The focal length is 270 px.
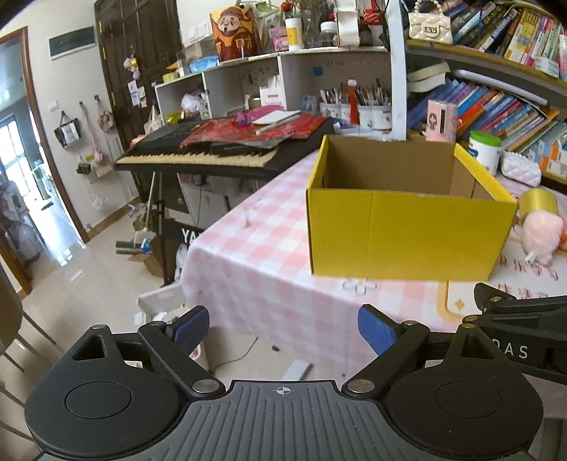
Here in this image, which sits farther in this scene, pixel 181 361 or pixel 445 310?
pixel 445 310

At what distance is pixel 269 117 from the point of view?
2.580ft

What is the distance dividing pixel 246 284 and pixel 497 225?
0.336 m

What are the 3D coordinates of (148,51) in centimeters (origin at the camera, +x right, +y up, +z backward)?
(-91.5, 129.3, -124.5)

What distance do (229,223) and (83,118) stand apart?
2.251 meters

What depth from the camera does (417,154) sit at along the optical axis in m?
0.386

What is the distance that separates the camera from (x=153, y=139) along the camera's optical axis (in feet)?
3.310

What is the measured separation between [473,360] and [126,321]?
4.986ft

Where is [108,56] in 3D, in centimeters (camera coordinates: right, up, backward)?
(-149.6, 159.7, -142.5)

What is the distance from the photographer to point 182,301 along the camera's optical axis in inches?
47.50

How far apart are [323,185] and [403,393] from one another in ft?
1.081

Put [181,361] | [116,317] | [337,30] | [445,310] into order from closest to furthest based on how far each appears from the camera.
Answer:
[181,361] < [445,310] < [337,30] < [116,317]

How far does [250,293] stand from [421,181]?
34.4cm

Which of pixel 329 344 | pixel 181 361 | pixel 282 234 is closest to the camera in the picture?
pixel 181 361

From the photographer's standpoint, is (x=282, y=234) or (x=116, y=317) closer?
(x=282, y=234)

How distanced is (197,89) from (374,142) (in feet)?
3.842

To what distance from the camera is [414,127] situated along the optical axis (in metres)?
0.686

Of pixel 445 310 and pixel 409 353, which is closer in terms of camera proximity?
pixel 409 353

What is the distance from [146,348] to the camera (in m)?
0.077

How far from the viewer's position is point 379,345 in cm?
10.7

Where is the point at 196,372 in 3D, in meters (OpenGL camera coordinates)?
(-0.025, -0.036, -0.065)

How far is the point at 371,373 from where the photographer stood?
6.5 centimetres

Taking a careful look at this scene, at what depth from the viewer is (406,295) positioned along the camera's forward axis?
0.276 m
